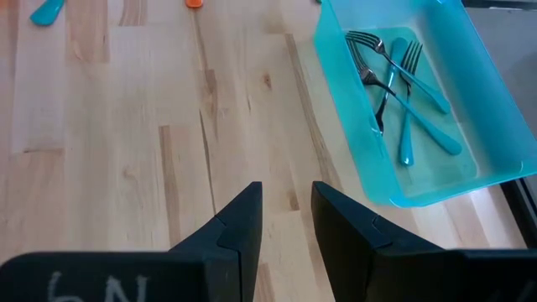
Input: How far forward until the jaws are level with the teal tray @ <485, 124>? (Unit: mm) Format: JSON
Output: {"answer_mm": 233}
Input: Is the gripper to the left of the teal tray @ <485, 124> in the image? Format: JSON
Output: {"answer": true}
